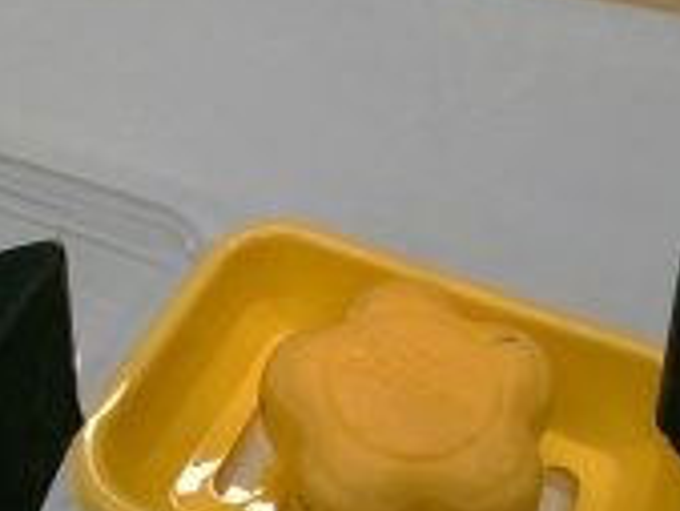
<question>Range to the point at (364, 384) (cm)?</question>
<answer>approximately 18cm</answer>
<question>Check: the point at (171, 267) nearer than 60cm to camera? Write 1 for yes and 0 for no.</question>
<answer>1</answer>
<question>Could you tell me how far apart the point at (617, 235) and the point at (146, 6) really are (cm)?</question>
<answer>approximately 21cm</answer>
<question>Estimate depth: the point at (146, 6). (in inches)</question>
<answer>approximately 14in</answer>
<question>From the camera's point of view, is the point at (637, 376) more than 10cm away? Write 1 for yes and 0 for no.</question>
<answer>1</answer>
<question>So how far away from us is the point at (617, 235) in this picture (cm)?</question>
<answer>approximately 28cm</answer>
